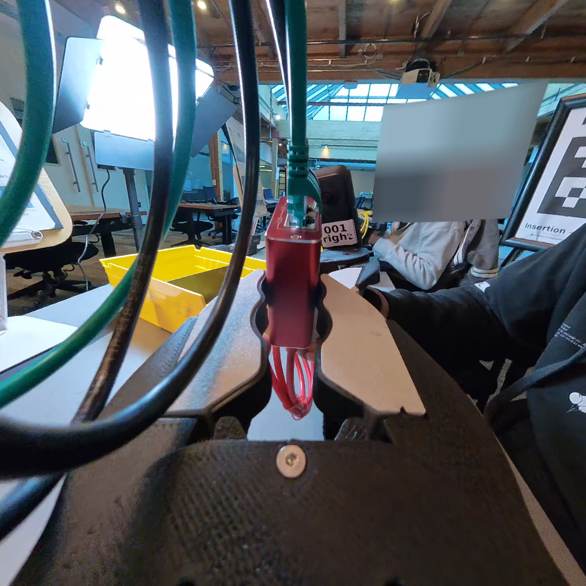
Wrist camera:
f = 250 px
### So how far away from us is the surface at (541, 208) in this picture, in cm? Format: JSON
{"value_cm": 56.1}

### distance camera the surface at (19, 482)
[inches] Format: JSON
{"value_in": 8.2}

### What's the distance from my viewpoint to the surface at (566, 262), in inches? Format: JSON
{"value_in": 11.4}

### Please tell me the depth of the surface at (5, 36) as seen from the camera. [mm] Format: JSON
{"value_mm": 3295}

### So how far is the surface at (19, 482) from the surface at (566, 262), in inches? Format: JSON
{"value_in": 23.3}

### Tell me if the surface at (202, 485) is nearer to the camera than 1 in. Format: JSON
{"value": false}

